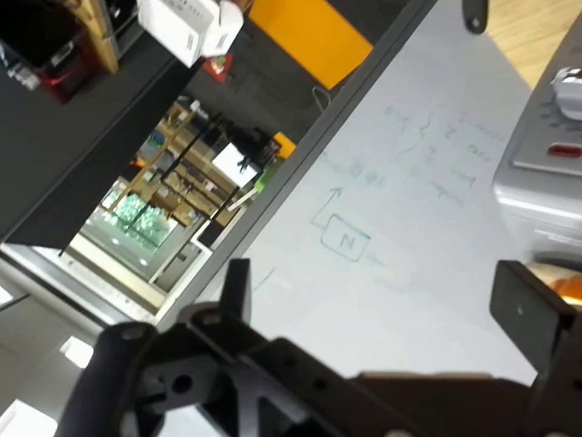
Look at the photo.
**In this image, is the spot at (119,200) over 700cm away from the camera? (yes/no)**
No

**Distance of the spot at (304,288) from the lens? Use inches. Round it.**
36

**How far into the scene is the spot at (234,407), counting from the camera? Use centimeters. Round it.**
10

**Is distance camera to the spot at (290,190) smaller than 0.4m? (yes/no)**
No

